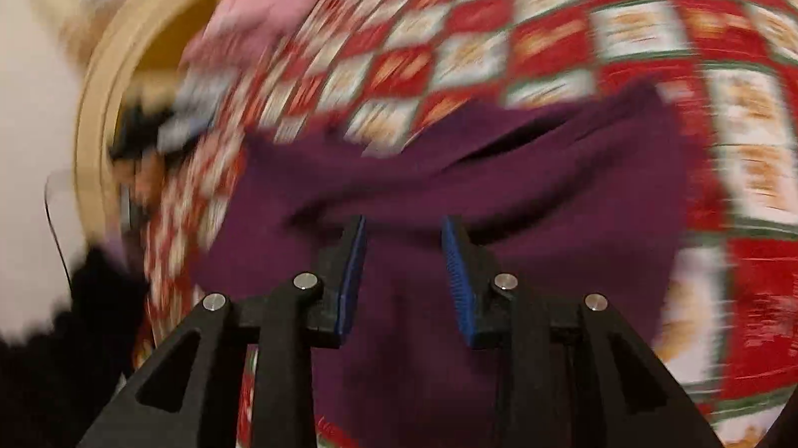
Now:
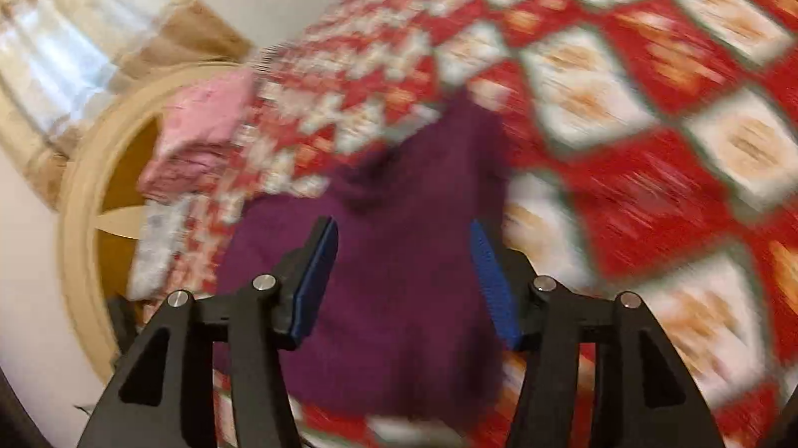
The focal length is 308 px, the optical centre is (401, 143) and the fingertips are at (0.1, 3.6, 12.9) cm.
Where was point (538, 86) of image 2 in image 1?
[722, 119]
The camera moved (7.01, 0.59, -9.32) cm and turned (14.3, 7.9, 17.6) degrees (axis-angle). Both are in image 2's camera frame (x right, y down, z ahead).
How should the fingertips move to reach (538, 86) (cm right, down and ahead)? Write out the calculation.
Same point in image 1: (722, 119)
Lens distortion: too large to triangulate
Depth by eye ≈ 25.1 cm
Right of the camera ≈ 12.1 cm
Down from the camera ≈ -5.1 cm
From the fingertips = (right, down, depth) − fingertips = (12.1, -5.1, 25.1) − (0.1, 3.6, 12.9) = (12.0, -8.7, 12.2) cm
Between the fingers? no
